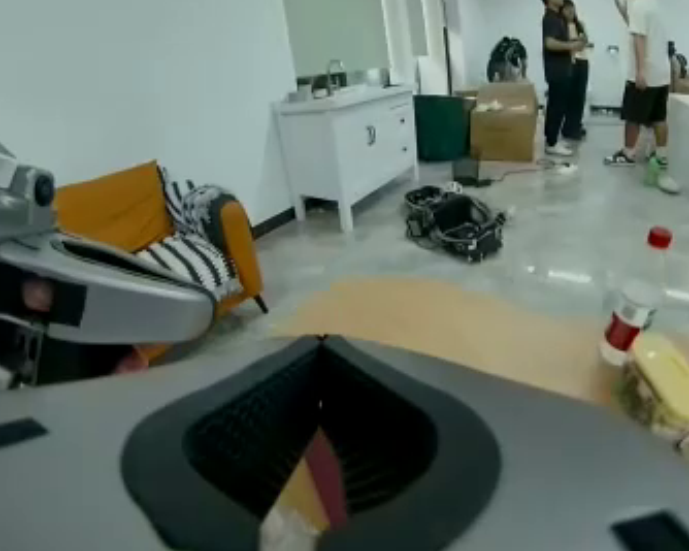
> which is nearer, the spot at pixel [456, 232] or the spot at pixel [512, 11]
the spot at pixel [456, 232]
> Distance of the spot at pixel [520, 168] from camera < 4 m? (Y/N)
Y
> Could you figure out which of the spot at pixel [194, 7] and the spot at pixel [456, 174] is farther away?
the spot at pixel [456, 174]
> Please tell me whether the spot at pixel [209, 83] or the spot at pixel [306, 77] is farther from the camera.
the spot at pixel [306, 77]
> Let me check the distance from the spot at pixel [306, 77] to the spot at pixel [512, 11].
roughly 4.36 m
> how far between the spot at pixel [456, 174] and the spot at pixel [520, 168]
roughly 0.63 m
